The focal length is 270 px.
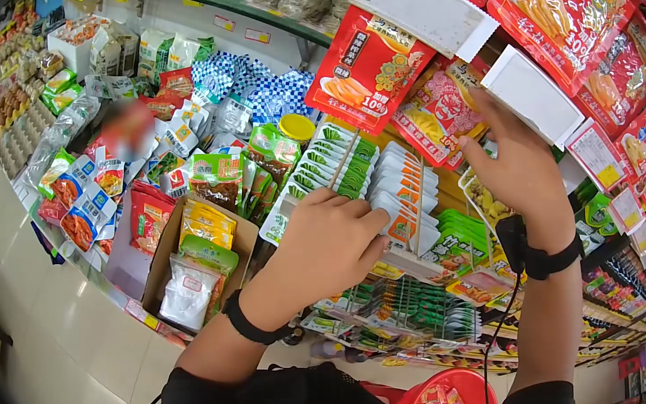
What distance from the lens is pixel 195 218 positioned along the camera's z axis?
0.54 meters

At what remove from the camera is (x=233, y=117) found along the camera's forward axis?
0.82m

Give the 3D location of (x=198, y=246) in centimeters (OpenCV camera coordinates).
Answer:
(-27.1, 9.7, 53.8)

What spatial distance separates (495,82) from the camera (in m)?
0.15

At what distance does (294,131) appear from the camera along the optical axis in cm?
70.1

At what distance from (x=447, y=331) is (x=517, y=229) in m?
0.54

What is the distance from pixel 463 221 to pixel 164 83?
107.8cm

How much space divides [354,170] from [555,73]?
0.32 metres

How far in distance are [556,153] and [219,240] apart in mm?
611

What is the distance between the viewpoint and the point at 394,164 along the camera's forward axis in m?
0.46

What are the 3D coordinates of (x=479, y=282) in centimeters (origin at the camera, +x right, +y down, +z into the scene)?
(21.5, 11.8, 32.4)

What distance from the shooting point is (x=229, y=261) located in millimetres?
563

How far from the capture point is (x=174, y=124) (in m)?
0.71

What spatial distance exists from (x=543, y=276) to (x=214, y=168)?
2.120ft

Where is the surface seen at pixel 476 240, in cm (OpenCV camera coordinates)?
(27.0, 7.2, 42.2)

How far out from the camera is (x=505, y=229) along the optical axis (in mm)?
258

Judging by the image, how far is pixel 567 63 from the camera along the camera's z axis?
129mm
